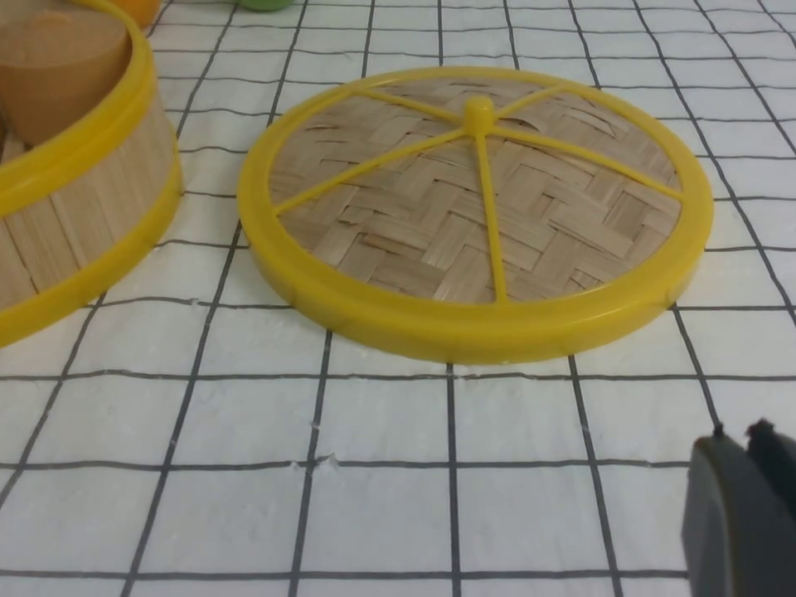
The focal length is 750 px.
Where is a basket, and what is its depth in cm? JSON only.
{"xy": [25, 225], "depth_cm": 28.6}
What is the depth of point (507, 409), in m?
0.284
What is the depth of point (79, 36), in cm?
34.5
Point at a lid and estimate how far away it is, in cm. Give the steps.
Location: (473, 198)
Opposite edges: (240, 215), (712, 215)
Size in the image = 712 - 240 = 472 px
Actual size ≈ 21.1 cm
Distance = focal length × actual size / size in the image = 750 × 21.1 / 472 = 33.5 cm
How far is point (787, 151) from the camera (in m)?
0.410
